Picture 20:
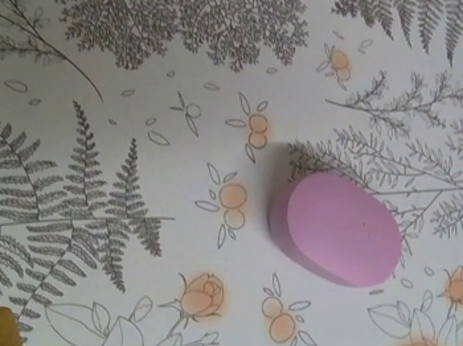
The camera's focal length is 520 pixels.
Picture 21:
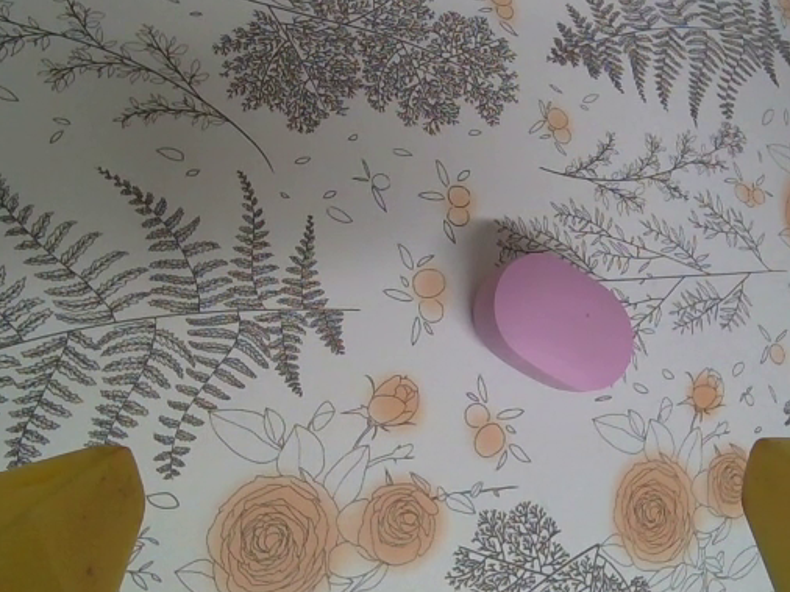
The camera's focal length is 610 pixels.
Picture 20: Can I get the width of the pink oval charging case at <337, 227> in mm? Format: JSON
{"answer_mm": 41}
